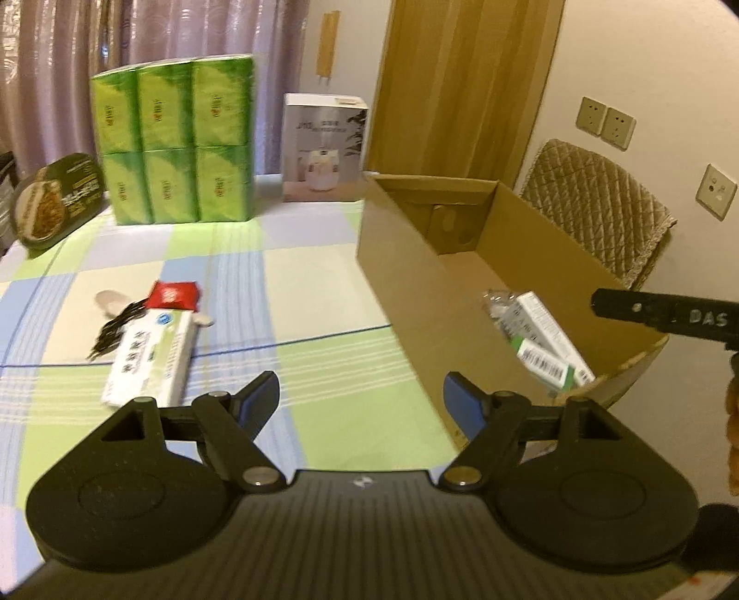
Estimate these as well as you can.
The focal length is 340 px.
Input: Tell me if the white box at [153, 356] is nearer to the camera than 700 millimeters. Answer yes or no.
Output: Yes.
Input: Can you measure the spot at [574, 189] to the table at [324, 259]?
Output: 64.4 centimeters or so.
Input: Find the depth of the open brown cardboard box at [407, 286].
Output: 33.8 centimeters from the camera.
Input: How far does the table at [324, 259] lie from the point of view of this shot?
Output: 47.6 centimeters or so.
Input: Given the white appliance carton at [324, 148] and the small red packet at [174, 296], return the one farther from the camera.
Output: Looks like the white appliance carton.
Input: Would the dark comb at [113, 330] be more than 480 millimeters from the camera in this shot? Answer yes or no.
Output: No.
